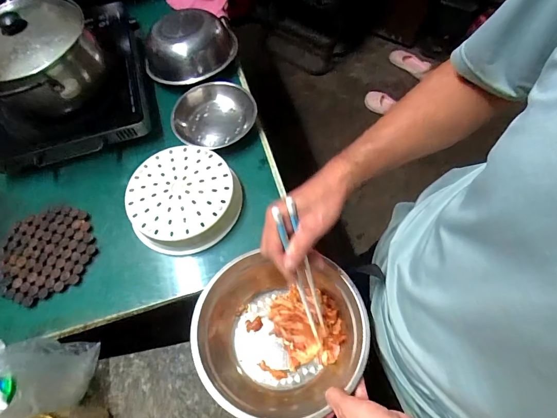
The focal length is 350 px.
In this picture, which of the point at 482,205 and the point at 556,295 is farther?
the point at 482,205

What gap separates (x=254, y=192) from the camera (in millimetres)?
682

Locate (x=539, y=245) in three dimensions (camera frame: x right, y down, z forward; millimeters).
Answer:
(164, 23, 219)

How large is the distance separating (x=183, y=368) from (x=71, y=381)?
6.09 inches

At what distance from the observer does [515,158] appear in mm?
238

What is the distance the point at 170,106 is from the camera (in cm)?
81.0

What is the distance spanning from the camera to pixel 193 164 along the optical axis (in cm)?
64.1

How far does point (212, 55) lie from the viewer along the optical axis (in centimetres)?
79.0

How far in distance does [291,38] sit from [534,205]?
244.3 centimetres

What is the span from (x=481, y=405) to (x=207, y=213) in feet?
1.476

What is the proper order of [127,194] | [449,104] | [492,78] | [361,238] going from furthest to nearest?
[361,238]
[127,194]
[449,104]
[492,78]

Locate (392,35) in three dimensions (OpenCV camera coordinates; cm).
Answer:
(70.4, -107.2, 214.8)

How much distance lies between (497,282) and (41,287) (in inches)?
26.31

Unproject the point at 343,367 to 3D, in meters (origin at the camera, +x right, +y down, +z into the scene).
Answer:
(0.090, 0.219, 0.481)

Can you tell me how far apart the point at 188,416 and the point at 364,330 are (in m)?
0.296

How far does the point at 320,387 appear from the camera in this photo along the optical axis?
0.469 m

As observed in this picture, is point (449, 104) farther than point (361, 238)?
No

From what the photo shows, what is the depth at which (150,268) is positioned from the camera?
1.987 ft

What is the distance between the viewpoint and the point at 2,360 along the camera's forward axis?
1.348 ft

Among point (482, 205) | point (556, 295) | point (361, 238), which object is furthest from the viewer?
point (361, 238)

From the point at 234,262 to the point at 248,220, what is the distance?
0.150 m

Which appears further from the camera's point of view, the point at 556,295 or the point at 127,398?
the point at 127,398

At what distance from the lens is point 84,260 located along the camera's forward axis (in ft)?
2.028
